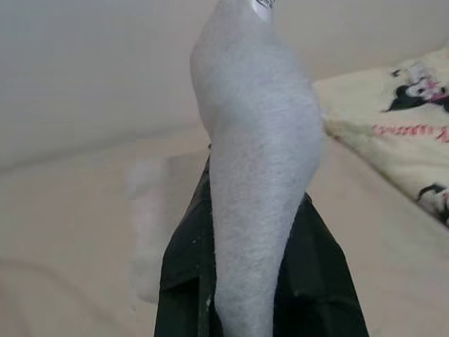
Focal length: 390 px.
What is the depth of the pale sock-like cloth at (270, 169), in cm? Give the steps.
Actual size ≈ 1.9 cm
Edges: (210, 176), (317, 165)
Size in the image = sqrt((317 - 210)^2 + (176 - 165)^2) = 108 px
Depth = focal length * actual size / size in the image = 390 * 1.9 / 108 = 6.9 cm
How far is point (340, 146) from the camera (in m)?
0.827
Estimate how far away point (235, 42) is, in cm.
9.6
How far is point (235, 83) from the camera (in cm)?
8.4
